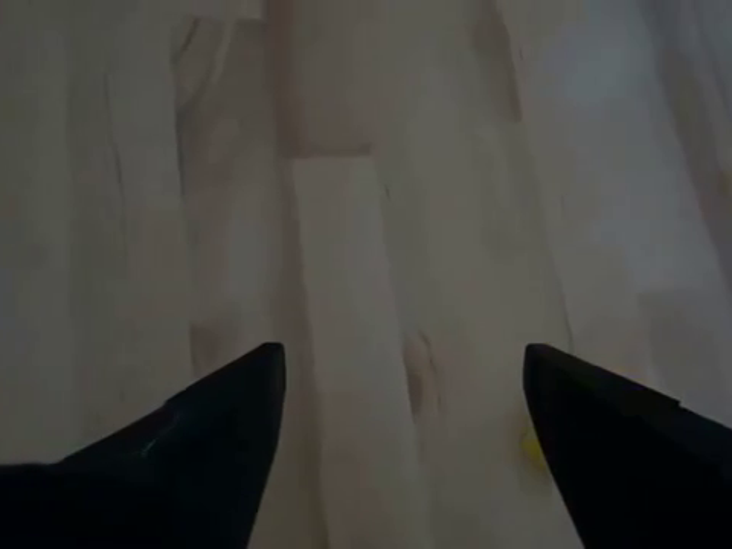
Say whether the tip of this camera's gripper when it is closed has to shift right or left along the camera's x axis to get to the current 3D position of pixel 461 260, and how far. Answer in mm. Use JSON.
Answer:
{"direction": "right", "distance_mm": 39}

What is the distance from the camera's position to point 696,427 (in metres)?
0.068

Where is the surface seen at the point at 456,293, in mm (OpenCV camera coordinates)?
(45, 10, 248)

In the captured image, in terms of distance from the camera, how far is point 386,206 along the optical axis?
249mm

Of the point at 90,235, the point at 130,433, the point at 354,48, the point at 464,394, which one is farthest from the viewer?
the point at 354,48

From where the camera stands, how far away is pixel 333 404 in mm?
219

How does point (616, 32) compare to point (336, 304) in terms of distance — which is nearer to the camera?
point (336, 304)

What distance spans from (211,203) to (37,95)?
9.1cm

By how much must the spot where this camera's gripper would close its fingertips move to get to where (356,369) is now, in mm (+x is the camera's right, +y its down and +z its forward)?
(-14, 24, 117)

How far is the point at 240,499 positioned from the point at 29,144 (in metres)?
0.207

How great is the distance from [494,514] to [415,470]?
43mm

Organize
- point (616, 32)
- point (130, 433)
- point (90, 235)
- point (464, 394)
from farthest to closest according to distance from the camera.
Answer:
point (616, 32) > point (464, 394) > point (90, 235) > point (130, 433)

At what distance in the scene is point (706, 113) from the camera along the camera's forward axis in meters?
0.324

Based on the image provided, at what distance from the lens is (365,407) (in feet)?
0.730

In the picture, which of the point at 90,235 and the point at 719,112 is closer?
the point at 90,235

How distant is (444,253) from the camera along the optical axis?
0.824 ft

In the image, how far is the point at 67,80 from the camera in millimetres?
225

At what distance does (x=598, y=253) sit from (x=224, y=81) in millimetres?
218

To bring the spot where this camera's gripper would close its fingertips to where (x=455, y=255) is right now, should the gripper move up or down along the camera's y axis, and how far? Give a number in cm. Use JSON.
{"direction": "up", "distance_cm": 2.9}

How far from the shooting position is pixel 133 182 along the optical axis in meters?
0.221

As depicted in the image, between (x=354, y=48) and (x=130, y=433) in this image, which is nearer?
(x=130, y=433)

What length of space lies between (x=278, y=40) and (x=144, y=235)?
0.405 feet

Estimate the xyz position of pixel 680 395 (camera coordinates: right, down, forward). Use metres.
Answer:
(0.169, 0.065, 0.266)

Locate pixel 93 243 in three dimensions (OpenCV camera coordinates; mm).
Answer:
(-117, -13, 211)

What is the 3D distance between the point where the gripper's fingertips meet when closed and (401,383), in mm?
125

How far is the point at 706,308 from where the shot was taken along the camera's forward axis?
0.285m

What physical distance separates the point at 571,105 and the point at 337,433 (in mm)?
231
